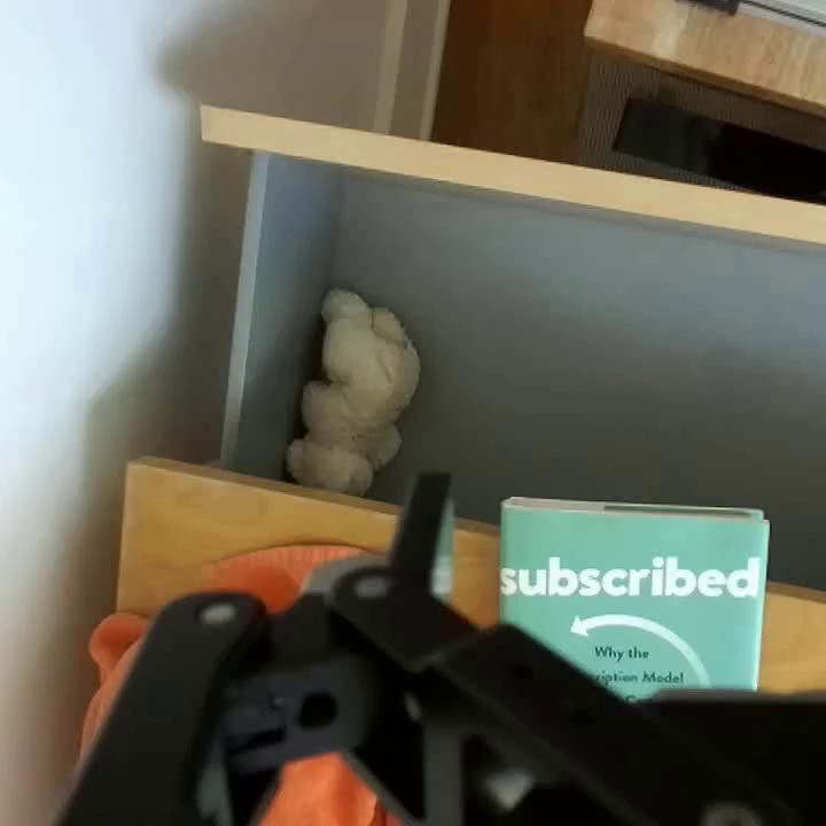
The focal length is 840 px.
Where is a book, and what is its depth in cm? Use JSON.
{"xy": [629, 577], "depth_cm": 51.4}
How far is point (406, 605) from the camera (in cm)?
11.2
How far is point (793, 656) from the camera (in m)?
0.555
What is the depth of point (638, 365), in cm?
74.8
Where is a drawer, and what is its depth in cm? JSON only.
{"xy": [700, 345], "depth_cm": 73.7}
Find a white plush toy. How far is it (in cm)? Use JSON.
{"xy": [353, 405], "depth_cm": 71.9}
